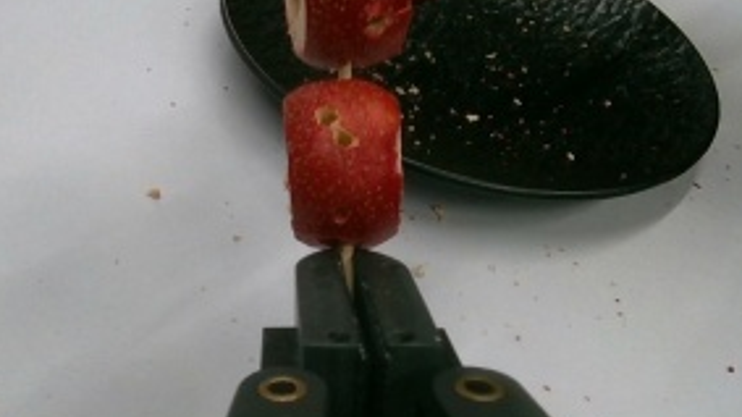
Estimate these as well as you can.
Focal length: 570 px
Grasp planning: width of the fruit located at column 339, row 111 (metres)? Leave out the unit.
Answer: 0.017
Whats the length of the fruit located at column 339, row 111
Report lengths in metres. Leave out the unit.
Answer: 0.026
What's nearer the camera in this picture, the round black plate or the fruit located at column 339, row 111?
Answer: fruit
